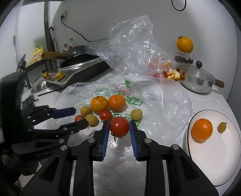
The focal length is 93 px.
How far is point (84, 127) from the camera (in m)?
0.152
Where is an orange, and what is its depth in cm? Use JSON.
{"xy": [185, 45], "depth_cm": 31.0}
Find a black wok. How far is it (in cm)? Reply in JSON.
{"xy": [78, 60], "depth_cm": 40.4}
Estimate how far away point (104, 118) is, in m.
0.189
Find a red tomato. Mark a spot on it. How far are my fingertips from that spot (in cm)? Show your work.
Where the fingertips would meet: at (119, 124), depth ≈ 12.9 cm
Red tomato: at (119, 126), depth ≈ 11.1 cm
Ahead = object depth - fingertip depth = 11.1 - 12.9 = -1.8 cm
Right of the fingertips ≈ 0.0 cm
Down from the fingertips ≈ -0.2 cm
Total distance = √(ahead² + right² + down²) = √((-1.8)² + 0.0² + (-0.2)²) = 1.8 cm
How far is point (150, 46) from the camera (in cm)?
29.5
